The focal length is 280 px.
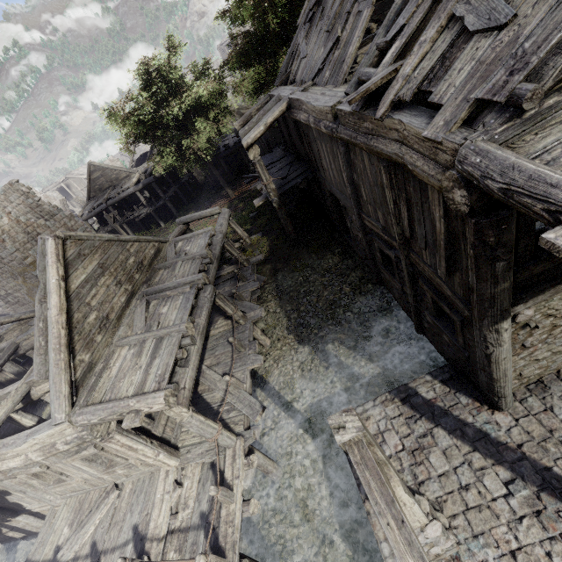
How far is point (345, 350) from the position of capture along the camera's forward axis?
10.3 meters

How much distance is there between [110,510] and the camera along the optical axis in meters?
8.03

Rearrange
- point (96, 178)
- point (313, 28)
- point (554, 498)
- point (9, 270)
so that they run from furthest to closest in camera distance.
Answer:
1. point (96, 178)
2. point (9, 270)
3. point (313, 28)
4. point (554, 498)

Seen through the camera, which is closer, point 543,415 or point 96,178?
point 543,415

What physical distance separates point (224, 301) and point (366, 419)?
239 inches

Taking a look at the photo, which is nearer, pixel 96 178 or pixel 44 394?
pixel 44 394

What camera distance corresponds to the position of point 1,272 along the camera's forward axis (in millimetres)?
21500

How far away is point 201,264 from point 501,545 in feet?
35.4

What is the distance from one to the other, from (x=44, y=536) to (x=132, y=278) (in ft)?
27.2

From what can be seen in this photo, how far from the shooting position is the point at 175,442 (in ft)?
27.9

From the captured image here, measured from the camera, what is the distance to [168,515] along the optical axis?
23.5ft

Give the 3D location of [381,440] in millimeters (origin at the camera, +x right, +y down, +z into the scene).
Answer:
(2449, 3882, 6844)

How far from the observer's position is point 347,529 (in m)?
7.11

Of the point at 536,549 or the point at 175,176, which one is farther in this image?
the point at 175,176

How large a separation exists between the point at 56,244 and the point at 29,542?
13446 millimetres

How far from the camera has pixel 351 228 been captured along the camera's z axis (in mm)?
10734

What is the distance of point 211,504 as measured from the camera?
272 inches

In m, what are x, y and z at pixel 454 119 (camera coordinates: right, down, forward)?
(2.22, -2.06, 3.59)

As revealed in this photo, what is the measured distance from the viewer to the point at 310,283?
42.9 ft

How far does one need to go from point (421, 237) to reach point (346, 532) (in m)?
7.44

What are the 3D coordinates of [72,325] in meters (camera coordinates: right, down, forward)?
(-5.77, 1.23, 7.77)

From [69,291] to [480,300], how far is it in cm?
992

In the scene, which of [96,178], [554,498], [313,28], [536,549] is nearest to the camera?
[536,549]
